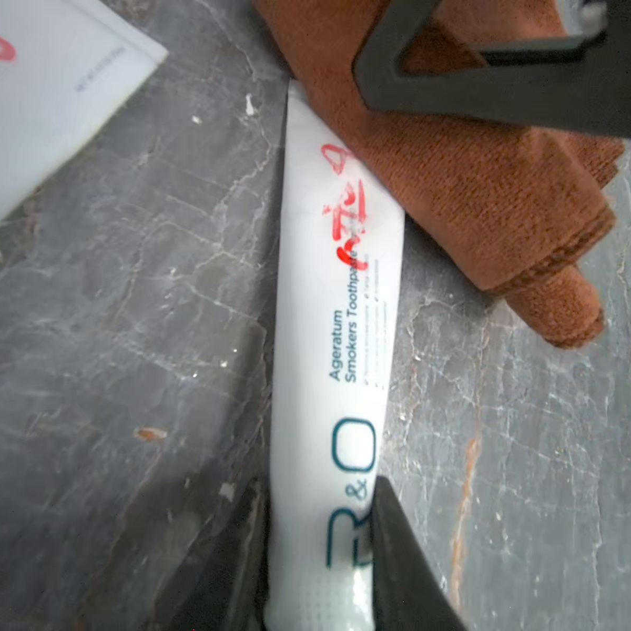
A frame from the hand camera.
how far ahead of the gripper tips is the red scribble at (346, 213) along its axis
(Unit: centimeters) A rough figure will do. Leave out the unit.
5
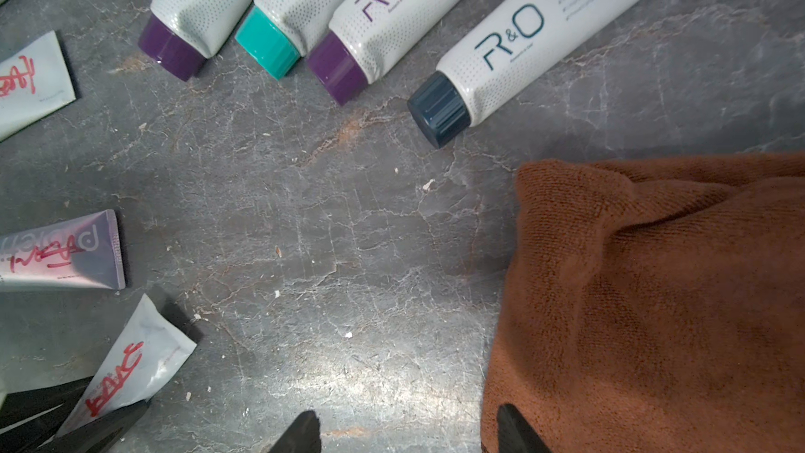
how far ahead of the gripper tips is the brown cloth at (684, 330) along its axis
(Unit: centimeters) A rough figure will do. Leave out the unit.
4
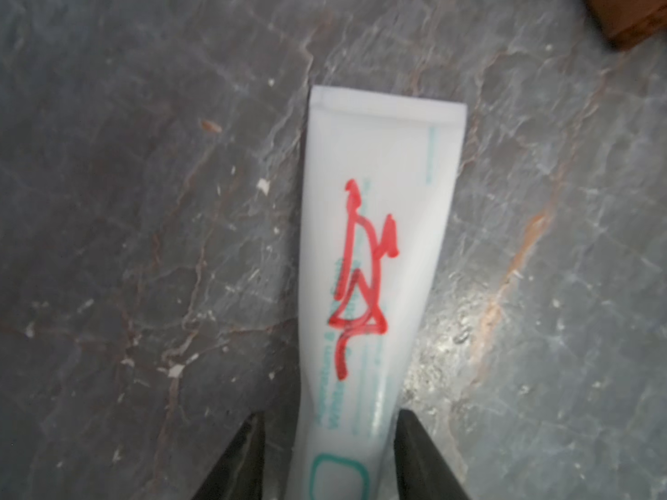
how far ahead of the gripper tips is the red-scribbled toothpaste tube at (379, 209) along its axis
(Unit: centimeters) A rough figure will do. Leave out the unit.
2
